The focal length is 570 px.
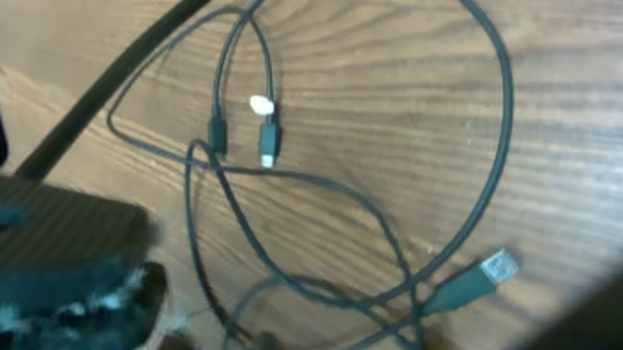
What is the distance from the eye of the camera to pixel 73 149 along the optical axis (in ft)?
1.675

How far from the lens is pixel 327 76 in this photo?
1.178 ft

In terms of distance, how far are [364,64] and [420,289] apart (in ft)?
0.435

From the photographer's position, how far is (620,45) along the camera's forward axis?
0.272m

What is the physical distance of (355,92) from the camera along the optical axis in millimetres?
346

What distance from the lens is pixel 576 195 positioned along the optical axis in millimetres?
272

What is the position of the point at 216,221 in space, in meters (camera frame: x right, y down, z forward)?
(-0.066, 0.032, 0.391)

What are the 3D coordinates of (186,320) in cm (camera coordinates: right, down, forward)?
(-8.7, 10.0, 39.2)

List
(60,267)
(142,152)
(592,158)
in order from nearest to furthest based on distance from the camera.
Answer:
(60,267) < (592,158) < (142,152)

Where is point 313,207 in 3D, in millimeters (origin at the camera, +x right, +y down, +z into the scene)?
(0, 19, 349)

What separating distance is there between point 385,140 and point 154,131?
0.204 meters

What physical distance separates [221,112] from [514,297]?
0.227m

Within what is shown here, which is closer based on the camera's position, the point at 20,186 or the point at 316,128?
the point at 20,186

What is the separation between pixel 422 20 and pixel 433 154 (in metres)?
0.078

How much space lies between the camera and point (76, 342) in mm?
63

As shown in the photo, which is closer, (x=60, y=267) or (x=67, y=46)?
(x=60, y=267)

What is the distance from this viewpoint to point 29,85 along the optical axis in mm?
582

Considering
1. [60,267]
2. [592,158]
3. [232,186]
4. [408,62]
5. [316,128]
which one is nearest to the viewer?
[60,267]

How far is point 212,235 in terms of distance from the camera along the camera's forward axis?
39.1cm

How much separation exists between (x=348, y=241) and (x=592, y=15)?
165 millimetres

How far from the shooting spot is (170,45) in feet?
1.488

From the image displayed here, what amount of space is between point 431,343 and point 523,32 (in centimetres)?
16.1

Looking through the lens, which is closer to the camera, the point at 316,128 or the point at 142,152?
the point at 316,128
